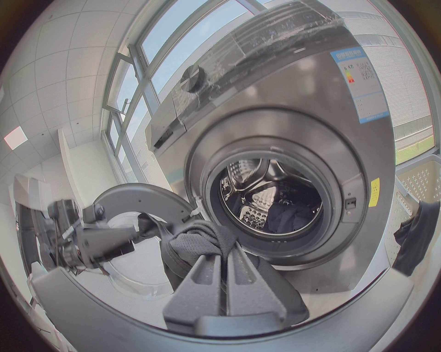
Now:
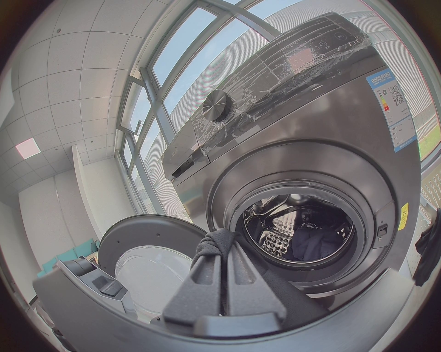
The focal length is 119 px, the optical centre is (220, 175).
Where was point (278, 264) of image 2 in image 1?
[253, 235]
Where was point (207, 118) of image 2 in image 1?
[183, 89]
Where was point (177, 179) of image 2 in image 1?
[158, 150]
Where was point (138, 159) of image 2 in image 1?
[125, 139]
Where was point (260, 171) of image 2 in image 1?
[229, 137]
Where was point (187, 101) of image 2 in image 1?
[175, 79]
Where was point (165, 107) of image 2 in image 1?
[153, 84]
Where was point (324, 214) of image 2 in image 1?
[301, 192]
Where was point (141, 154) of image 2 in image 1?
[128, 134]
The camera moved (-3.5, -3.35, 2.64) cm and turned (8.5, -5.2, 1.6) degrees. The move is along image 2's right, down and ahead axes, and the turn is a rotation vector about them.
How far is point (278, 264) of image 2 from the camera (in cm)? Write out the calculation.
In image 1: (253, 235)
Lens distortion: too large to triangulate
Depth ≈ 30.6 cm
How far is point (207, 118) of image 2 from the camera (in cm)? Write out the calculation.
In image 1: (183, 89)
Lens distortion: too large to triangulate
Depth ≈ 20.5 cm
